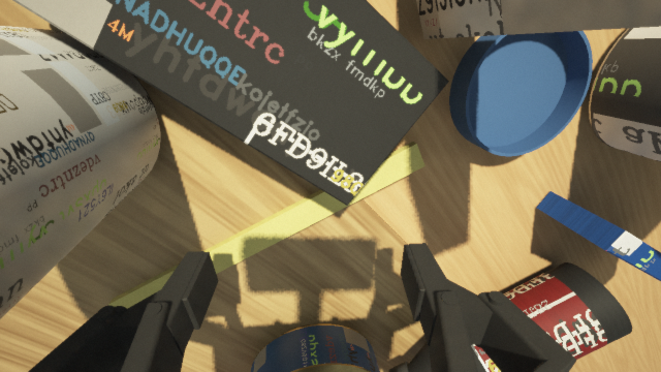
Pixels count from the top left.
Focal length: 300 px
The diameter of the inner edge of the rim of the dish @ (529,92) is 5.8 centimetres.
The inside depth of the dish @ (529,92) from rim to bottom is 1.1 centimetres.
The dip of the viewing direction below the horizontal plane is 63°.
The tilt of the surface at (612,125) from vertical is 0°.
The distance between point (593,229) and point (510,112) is 7.3 centimetres.
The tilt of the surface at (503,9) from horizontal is 90°.
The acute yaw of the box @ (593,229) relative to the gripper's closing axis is 31°.
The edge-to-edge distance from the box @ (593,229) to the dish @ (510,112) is 4.4 centimetres.
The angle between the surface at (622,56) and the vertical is 0°.
